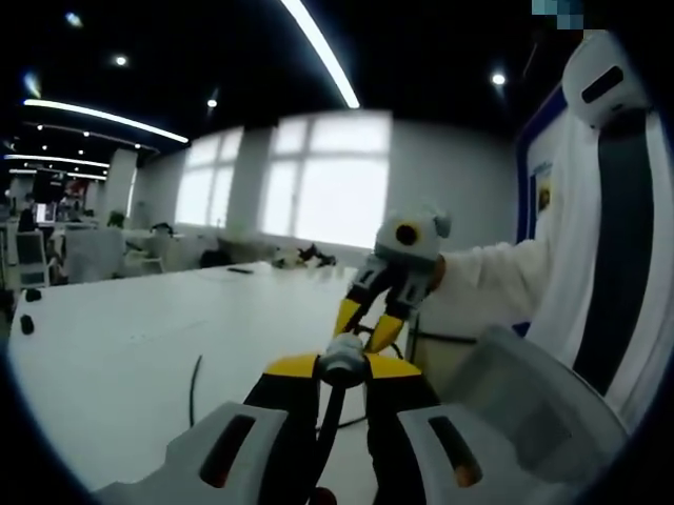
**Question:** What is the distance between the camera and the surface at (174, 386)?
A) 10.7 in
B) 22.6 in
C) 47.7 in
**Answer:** A) 10.7 in

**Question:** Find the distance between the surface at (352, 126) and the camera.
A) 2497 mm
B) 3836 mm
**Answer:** A) 2497 mm

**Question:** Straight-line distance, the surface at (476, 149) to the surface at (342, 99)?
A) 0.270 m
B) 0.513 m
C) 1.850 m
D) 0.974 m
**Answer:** C) 1.850 m

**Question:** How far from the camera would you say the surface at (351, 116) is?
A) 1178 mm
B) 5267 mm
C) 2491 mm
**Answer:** C) 2491 mm

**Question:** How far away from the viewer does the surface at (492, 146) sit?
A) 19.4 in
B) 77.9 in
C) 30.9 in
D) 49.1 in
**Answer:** B) 77.9 in

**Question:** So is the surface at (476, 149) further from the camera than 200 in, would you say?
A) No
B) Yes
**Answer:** A) No

